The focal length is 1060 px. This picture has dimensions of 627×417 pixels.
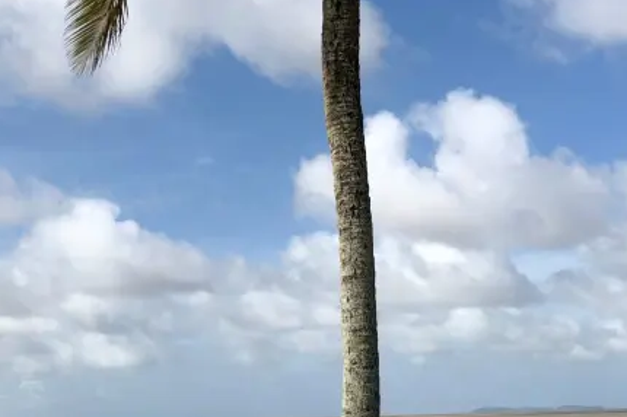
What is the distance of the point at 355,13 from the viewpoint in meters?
9.70

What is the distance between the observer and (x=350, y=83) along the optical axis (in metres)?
9.57

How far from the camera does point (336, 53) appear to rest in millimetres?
9619

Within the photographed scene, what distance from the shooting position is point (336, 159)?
31.0ft

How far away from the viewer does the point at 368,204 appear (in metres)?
9.37

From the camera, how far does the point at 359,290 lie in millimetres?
9136

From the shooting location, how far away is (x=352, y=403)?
898cm

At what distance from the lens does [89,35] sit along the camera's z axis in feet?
44.9
